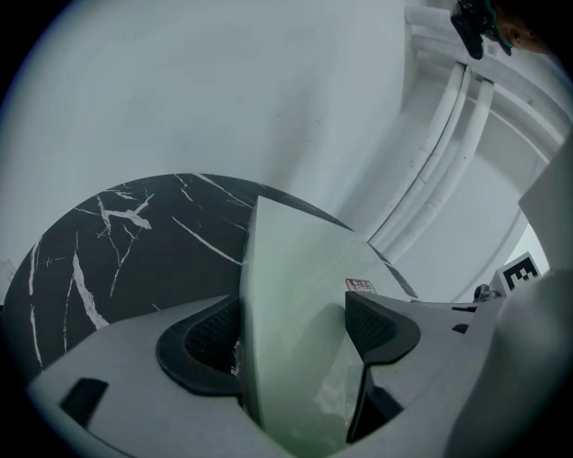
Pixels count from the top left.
> Which of the surface at (228, 333) and the board is at the front, depth-wise?
surface at (228, 333)
> Estimate how far from the lens the surface at (299, 190) is. Measure in mm. Roughly is fine. Just the number.
585
> Straight-line distance, the surface at (195, 126) to the surface at (287, 154)? Measure in mm. Roughly is fine. Just the number.
291
